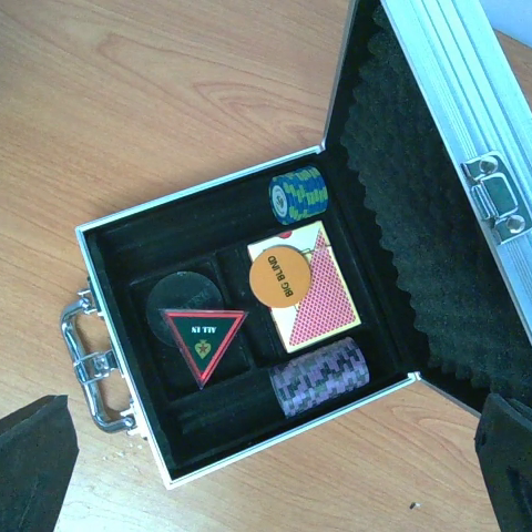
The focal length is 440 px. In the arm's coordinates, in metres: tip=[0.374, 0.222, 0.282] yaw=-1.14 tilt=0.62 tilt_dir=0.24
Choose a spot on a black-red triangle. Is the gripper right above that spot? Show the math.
Black-red triangle: pixel (203, 333)
Going straight down, the gripper lands at: (235, 358)
Error right in the picture ≈ -0.025 m
Error up in the picture ≈ 0.020 m
Picture right, in the arm's axes = (cos(yaw), sin(yaw)) = (cos(-1.14), sin(-1.14)) = (0.418, -0.909)
Picture up, in the arm's axes = (-sin(yaw), cos(yaw)) = (0.909, 0.418)
Move = error right * picture right + error up * picture up = -0.025 * (0.418, -0.909) + 0.020 * (0.909, 0.418) = (0.008, 0.031) m
Target = tip + move = (0.374, 0.222) + (0.008, 0.031) = (0.382, 0.253) m
Distance to move = sqrt(0.008^2 + 0.031^2) = 0.032 m
Lined up (within 0.02 m)? 0.032 >= 0.02, so no
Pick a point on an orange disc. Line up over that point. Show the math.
Orange disc: pixel (279, 274)
Going straight down, the gripper lands at: (235, 358)
Error right in the picture ≈ 0.034 m
Error up in the picture ≈ 0.066 m
Picture right, in the arm's axes = (cos(yaw), sin(yaw)) = (cos(-1.14), sin(-1.14)) = (0.418, -0.909)
Picture up, in the arm's axes = (-sin(yaw), cos(yaw)) = (0.909, 0.418)
Move = error right * picture right + error up * picture up = 0.034 * (0.418, -0.909) + 0.066 * (0.909, 0.418) = (0.074, -0.003) m
Target = tip + move = (0.374, 0.222) + (0.074, -0.003) = (0.448, 0.219) m
Distance to move = sqrt(0.074^2 + (-0.003)^2) = 0.074 m
Lined up before moving (within 0.02 m)? 0.074 >= 0.02, so no
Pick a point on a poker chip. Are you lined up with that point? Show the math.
Poker chip: pixel (297, 193)
Going straight down, the gripper lands at: (235, 358)
Error right in the picture ≈ 0.045 m
Error up in the picture ≈ 0.128 m
Picture right, in the arm's axes = (cos(yaw), sin(yaw)) = (cos(-1.14), sin(-1.14)) = (0.418, -0.909)
Picture up, in the arm's axes = (-sin(yaw), cos(yaw)) = (0.909, 0.418)
Move = error right * picture right + error up * picture up = 0.045 * (0.418, -0.909) + 0.128 * (0.909, 0.418) = (0.135, 0.013) m
Target = tip + move = (0.374, 0.222) + (0.135, 0.013) = (0.509, 0.235) m
Distance to move = sqrt(0.135^2 + 0.013^2) = 0.136 m
Lined up (within 0.02 m)? 0.136 >= 0.02, so no
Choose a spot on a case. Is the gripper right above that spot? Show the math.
Case: pixel (477, 279)
Going straight down, the gripper lands at: (235, 358)
Error right in the picture ≈ 0.109 m
Error up in the picture ≈ 0.045 m
Picture right, in the arm's axes = (cos(yaw), sin(yaw)) = (cos(-1.14), sin(-1.14)) = (0.418, -0.909)
Picture up, in the arm's axes = (-sin(yaw), cos(yaw)) = (0.909, 0.418)
Move = error right * picture right + error up * picture up = 0.109 * (0.418, -0.909) + 0.045 * (0.909, 0.418) = (0.086, -0.080) m
Target = tip + move = (0.374, 0.222) + (0.086, -0.080) = (0.460, 0.142) m
Distance to move = sqrt(0.086^2 + (-0.080)^2) = 0.117 m
Lined up (within 0.02 m)? 0.117 >= 0.02, so no
